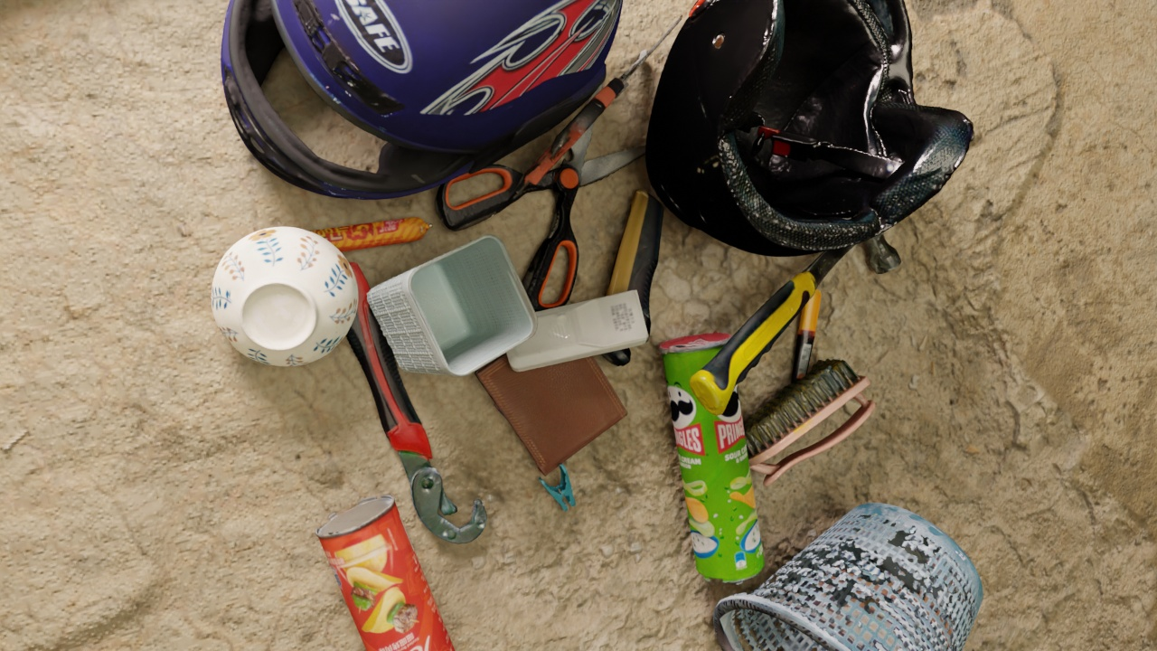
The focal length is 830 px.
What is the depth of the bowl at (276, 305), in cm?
65.1
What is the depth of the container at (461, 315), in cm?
68.1
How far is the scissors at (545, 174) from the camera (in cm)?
76.3
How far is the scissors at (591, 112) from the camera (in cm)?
71.0
